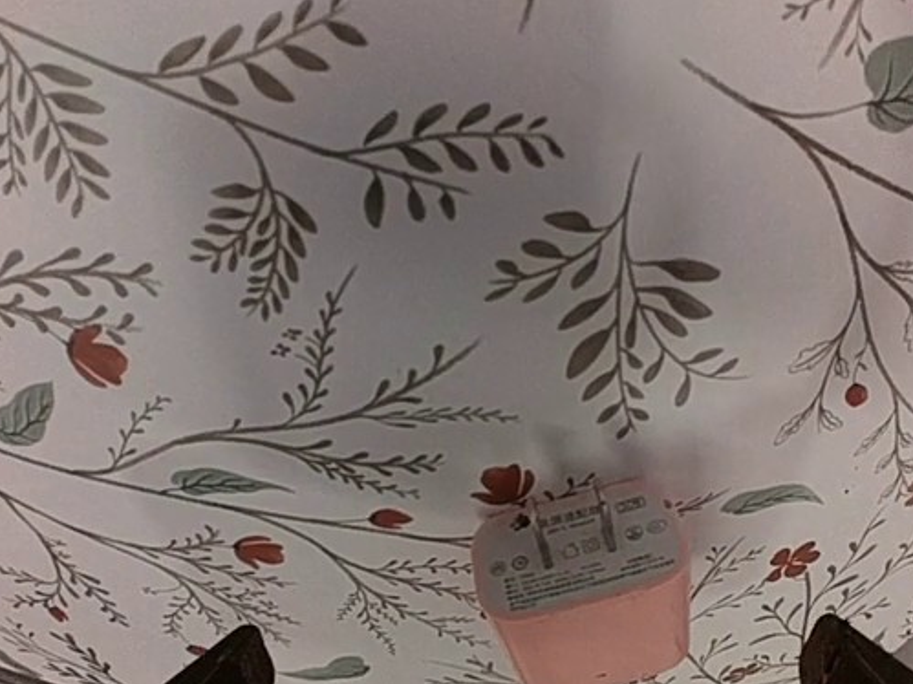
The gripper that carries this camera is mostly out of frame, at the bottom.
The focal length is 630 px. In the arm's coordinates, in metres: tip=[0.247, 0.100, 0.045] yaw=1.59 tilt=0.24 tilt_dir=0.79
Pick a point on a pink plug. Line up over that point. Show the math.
Pink plug: at (582, 575)
Where the gripper would land: (517, 571)
Error right in the image: about 0.012 m
Error up in the image: about -0.002 m
Image right, in the arm's axes = (cos(yaw), sin(yaw)) = (cos(1.59), sin(1.59)) = (-0.019, 1.000)
Image up, in the arm's axes = (-sin(yaw), cos(yaw)) = (-1.000, -0.019)
Move = error right * image right + error up * image up = 0.012 * (-0.019, 1.000) + (-0.002) * (-1.000, -0.019) = (0.002, 0.012) m
Target = tip + move = (0.247, 0.100) + (0.002, 0.012) = (0.249, 0.112) m
Distance to move = sqrt(0.002^2 + 0.012^2) = 0.012 m
Lined up before moving (within 0.02 m)? 0.012 < 0.02, so yes
